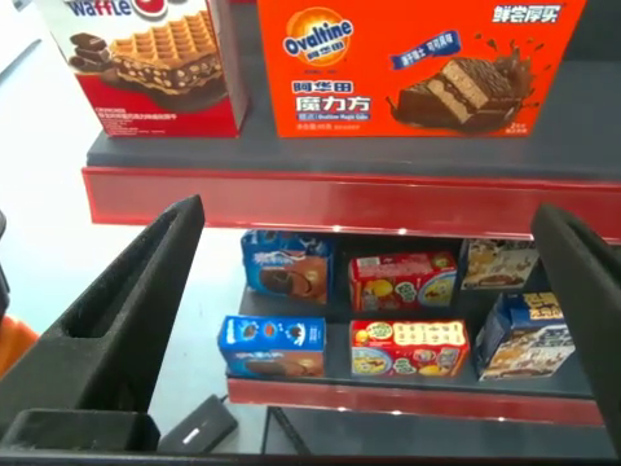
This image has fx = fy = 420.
Input: Looking at this photo, is the spot at (599, 342) or the waffle box at (148, 65) farther from where the picture was taken?
Output: The waffle box at (148, 65) is more distant.
Input: what is distance of the spot at (234, 153) to the camera
I need it in cm.
Output: Its depth is about 27.4cm.
Input: From the camera, how far is the spot at (190, 99)? I need it in cm.
Output: It's 26.6cm away.
